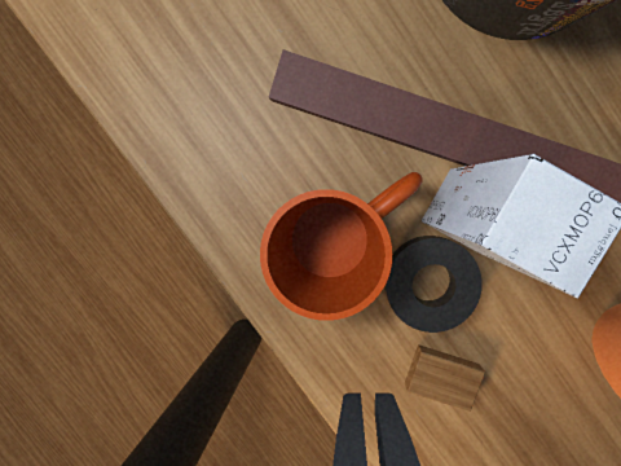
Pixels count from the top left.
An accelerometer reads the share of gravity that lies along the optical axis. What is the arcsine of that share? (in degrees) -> 83
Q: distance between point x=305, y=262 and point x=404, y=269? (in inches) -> 2.9
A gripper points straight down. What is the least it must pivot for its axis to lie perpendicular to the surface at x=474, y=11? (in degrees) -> 85
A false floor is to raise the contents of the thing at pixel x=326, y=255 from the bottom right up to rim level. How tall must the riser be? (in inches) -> 3.0
